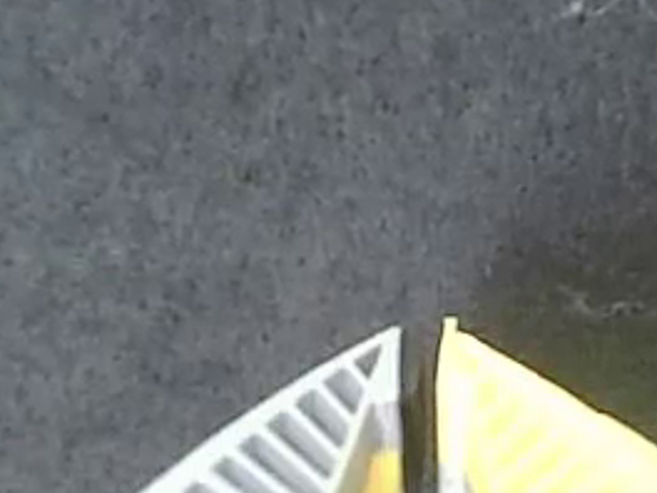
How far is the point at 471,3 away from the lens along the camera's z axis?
0.128 meters

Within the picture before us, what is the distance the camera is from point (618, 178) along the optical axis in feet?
0.428

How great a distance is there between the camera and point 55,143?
140 mm

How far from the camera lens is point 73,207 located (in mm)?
142

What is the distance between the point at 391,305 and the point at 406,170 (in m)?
0.017

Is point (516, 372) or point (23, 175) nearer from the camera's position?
point (516, 372)

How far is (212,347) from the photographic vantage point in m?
0.143

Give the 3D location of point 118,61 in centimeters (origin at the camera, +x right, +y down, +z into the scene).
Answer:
(-2.5, -2.2, 13.7)

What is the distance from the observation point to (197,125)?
13.7 cm

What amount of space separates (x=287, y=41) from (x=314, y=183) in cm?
1.7

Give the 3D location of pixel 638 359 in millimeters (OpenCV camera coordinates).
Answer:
(38, 14, 135)

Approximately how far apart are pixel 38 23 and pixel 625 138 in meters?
0.070

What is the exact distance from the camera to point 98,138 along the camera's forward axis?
0.139 m

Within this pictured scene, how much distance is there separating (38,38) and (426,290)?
0.054 m

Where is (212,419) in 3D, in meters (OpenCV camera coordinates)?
(-0.014, 0.022, 0.146)

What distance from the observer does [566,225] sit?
133 mm

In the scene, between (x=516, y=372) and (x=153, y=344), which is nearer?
(x=516, y=372)

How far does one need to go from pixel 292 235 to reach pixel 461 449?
0.126 feet

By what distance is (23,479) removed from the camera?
0.498 feet
